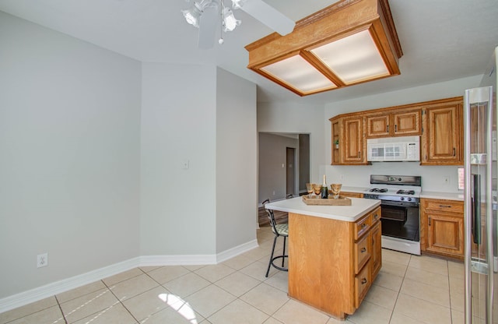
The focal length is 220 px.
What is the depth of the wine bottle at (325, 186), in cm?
232.6
